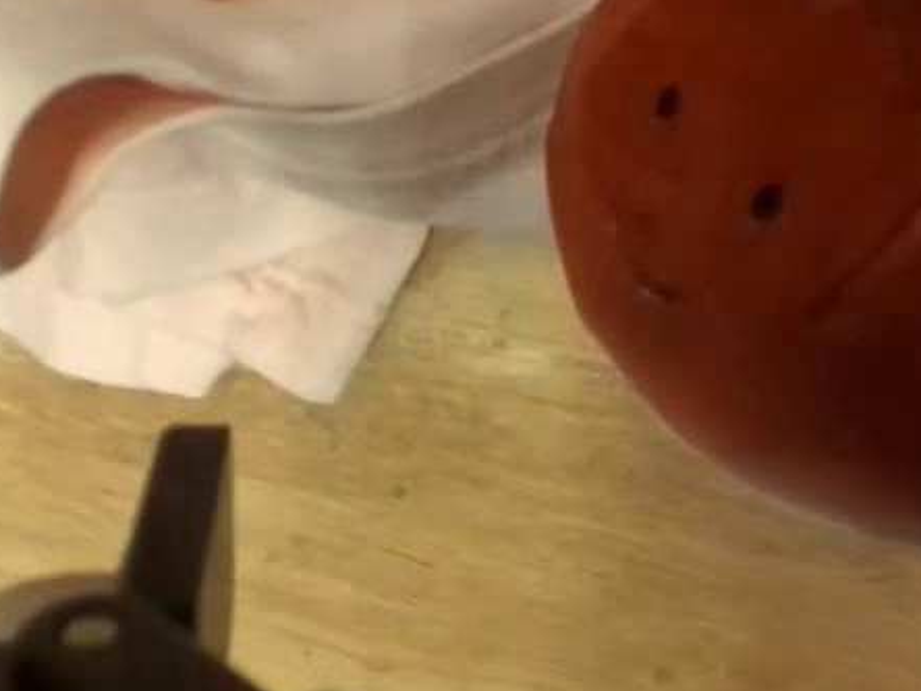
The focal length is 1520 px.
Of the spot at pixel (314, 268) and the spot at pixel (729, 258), the spot at pixel (314, 268) is lower.
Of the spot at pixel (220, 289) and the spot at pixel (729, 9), the spot at pixel (729, 9) is higher.
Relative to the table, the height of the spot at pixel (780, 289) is 8.3 centimeters.
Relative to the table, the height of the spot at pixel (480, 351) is 0.0 centimeters.
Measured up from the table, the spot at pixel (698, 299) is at 8.0 centimeters.
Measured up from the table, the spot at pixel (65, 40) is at 8.0 centimeters.
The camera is 22.6 centimeters above the table.
